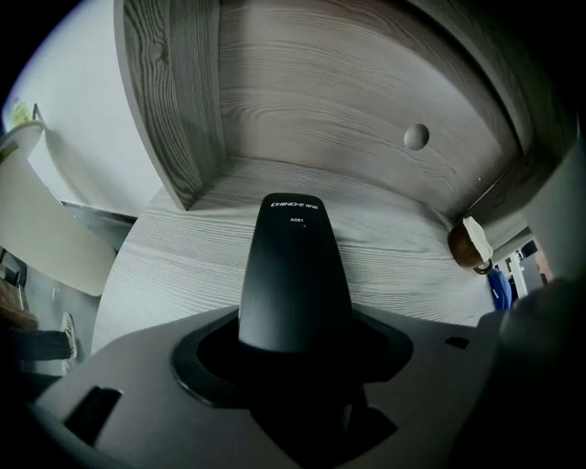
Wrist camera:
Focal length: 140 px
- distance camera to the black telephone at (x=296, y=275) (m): 0.088
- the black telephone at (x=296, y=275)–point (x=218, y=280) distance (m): 0.073
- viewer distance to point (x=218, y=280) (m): 0.110
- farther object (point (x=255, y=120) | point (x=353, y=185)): point (x=353, y=185)
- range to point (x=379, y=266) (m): 0.144
